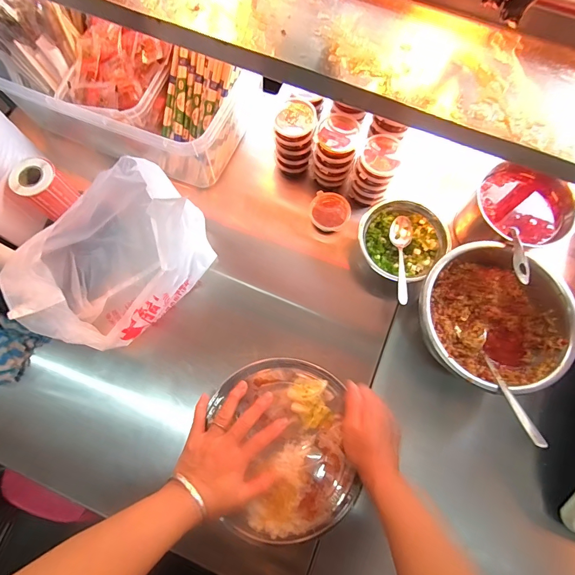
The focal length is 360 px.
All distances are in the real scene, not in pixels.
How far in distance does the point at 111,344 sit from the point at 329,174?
0.403 m

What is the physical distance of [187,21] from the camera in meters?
0.287

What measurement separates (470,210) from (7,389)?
730mm

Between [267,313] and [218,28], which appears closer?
[218,28]

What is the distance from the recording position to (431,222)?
0.541 m

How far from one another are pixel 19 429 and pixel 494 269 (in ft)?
2.311

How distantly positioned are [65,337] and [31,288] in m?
0.068

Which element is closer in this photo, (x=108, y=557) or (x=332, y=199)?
(x=108, y=557)

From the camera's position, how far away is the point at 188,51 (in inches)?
20.07

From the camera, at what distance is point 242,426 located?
43.2 cm

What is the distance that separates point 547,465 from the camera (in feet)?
1.698

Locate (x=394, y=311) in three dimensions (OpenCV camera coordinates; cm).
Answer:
(16.1, 3.5, 54.1)

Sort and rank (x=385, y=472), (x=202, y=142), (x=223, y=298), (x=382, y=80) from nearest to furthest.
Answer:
(x=382, y=80)
(x=385, y=472)
(x=202, y=142)
(x=223, y=298)

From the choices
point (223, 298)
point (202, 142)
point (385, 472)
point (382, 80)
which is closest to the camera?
point (382, 80)

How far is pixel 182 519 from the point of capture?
368 mm

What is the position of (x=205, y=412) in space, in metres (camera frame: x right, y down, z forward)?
(-0.103, 0.157, 0.450)

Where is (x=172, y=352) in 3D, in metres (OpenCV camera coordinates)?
(-0.168, 0.095, 0.523)

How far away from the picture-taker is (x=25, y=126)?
0.642 metres

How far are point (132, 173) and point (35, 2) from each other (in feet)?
0.883

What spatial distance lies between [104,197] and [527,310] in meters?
0.628

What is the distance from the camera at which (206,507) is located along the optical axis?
39.6 centimetres

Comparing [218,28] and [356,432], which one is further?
[356,432]

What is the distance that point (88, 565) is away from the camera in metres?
0.281
